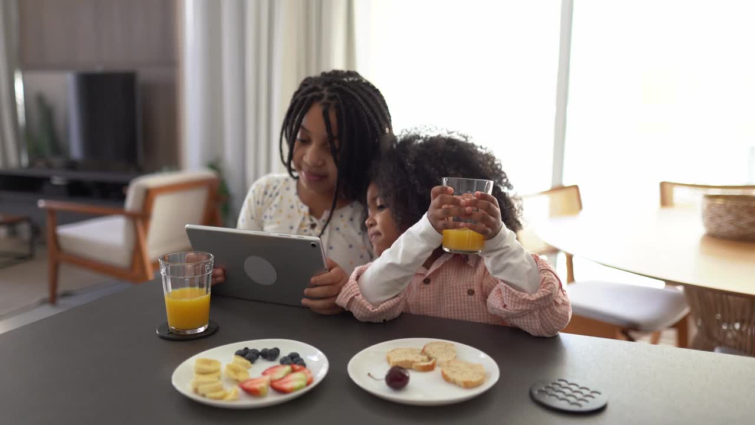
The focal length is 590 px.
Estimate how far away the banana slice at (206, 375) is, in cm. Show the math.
Edges: (194, 377), (221, 375)
Physical span ~ 3.9 cm
Span in pixels = sqrt((221 - 194)**2 + (377 - 375)**2) = 27 px
Distance from the camera = focal length * physical span / span in pixels = 590 * 3.9 / 27 = 85.2 cm
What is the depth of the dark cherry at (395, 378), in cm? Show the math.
Edges: (384, 377), (409, 377)
Physical span ~ 3.5 cm
Span in pixels = 409 - 384 = 25 px
Distance from the camera = focal length * physical span / span in pixels = 590 * 3.5 / 25 = 82.6 cm
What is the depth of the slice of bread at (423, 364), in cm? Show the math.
Edges: (411, 369), (435, 363)
Physical span ~ 3.7 cm
Span in pixels = sqrt((435 - 411)**2 + (369 - 363)**2) = 25 px
Distance from the camera = focal length * physical span / span in pixels = 590 * 3.7 / 25 = 87.3 cm
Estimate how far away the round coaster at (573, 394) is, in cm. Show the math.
Edges: (529, 388), (607, 405)
Physical span ~ 10.8 cm
Span in pixels = sqrt((607 - 529)**2 + (405 - 388)**2) = 80 px
Distance from the camera = focal length * physical span / span in pixels = 590 * 10.8 / 80 = 79.7 cm
